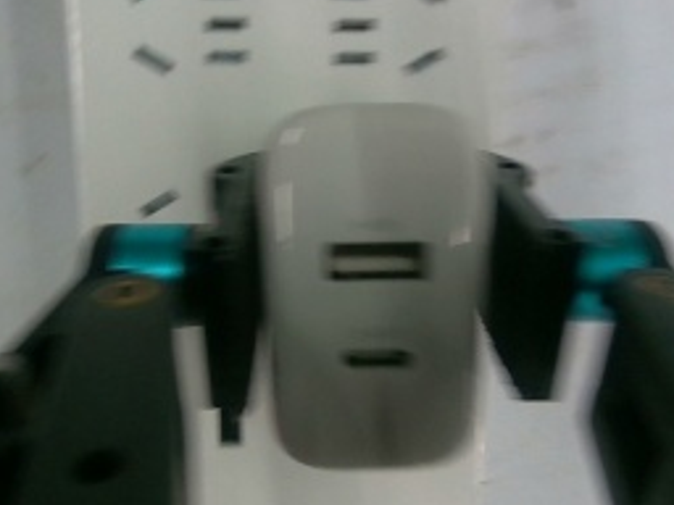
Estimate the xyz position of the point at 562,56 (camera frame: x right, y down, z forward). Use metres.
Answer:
(0.057, -0.050, 0.145)

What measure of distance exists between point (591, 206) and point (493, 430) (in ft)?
0.22

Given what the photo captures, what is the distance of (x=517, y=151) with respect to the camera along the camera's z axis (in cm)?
14.8

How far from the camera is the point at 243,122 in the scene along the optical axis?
11.3 centimetres

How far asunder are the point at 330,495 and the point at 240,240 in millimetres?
80

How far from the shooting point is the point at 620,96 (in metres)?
0.15

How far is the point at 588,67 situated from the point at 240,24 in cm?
9.1

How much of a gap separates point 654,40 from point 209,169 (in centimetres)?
11.8

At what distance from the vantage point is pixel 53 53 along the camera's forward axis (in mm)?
134

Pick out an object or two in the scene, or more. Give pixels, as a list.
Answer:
- white charger (367, 282)

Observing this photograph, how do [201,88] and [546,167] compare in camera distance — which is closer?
[201,88]

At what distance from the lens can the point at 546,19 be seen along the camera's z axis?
143 millimetres

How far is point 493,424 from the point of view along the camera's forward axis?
163 millimetres

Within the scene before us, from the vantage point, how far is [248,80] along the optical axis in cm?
11.1

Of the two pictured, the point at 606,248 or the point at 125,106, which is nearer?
the point at 606,248

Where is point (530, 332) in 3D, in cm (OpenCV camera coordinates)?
(2.6, 1.1, 7.9)

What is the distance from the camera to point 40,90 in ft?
0.44

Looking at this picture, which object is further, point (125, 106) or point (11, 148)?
point (11, 148)
